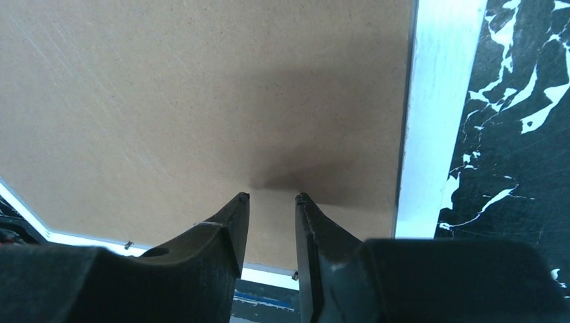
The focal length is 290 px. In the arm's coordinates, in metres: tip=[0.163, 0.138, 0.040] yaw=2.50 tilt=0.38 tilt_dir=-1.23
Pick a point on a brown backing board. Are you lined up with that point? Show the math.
Brown backing board: at (181, 103)
Spot straight below the gripper: (275, 188)
Offset right in the picture ~ -0.046 m
Offset up in the picture ~ 0.043 m
Picture right, in the arm's axes = (cos(yaw), sin(yaw)) = (cos(2.50), sin(2.50)) = (-0.801, 0.598)
Picture up, in the arm's axes = (-sin(yaw), cos(yaw)) = (-0.598, -0.801)
Move = offset right * picture right + offset up * picture up = -0.046 * (-0.801, 0.598) + 0.043 * (-0.598, -0.801) = (0.011, -0.062) m
New position = tip + move = (0.163, 0.138) + (0.011, -0.062) = (0.174, 0.076) m
Distance to move = sqrt(0.011**2 + (-0.062)**2) = 0.063 m
Lined up (within 0.02 m)? 0.063 >= 0.02, so no
